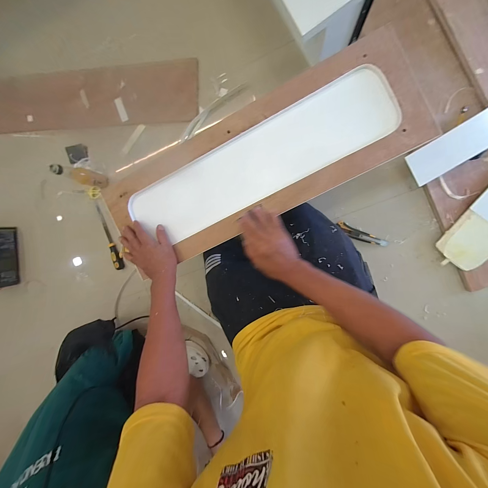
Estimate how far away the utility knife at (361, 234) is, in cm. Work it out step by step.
Edge pixels: (336, 223), (386, 246)
Physical span parallel to the image plane: about 18.0 cm
Apparent span = sqrt((386 - 336)^2 + (246 - 223)^2) = 55 px
Focal length: about 210 px
Depth = focal length * physical span / apparent span = 210 * 18.0 / 55 = 68.7 cm
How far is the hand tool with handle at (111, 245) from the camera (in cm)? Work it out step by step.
Edge pixels: (95, 201), (121, 270)
Physical span parallel to the image plane: about 27.3 cm
Apparent span = sqrt((121 - 95)^2 + (270 - 201)^2) = 74 px
Depth = focal length * physical span / apparent span = 210 * 27.3 / 74 = 77.5 cm
